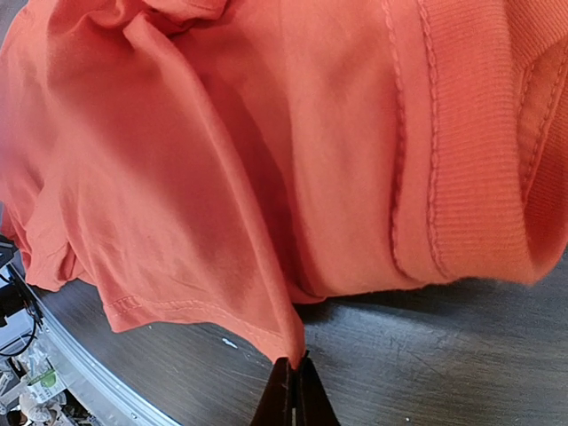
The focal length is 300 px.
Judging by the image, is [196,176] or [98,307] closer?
[196,176]

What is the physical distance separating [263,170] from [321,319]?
2.61 inches

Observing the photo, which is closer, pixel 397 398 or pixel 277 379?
pixel 277 379

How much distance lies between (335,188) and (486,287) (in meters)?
0.065

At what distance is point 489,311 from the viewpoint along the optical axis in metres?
0.086

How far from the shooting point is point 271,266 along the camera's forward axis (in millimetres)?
88

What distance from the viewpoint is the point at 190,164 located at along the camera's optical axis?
91 mm

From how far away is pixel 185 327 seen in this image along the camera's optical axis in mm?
167

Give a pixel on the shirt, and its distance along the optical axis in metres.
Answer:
[222,177], 0.090 metres

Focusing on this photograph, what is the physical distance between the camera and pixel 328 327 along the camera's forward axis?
118 millimetres

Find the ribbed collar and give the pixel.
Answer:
(470, 177)

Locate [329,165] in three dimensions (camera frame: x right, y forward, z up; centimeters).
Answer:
(1.0, 7.0, 1.1)

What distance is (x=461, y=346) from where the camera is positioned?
9.4cm

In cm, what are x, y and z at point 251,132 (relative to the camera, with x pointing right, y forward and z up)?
(-1.1, 8.9, 2.4)

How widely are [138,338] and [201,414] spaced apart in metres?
0.086

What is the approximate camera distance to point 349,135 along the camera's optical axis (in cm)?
6.6

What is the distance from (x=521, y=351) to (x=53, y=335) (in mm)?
654

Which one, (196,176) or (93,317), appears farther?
(93,317)

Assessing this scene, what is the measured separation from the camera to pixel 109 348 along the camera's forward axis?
10.12 inches
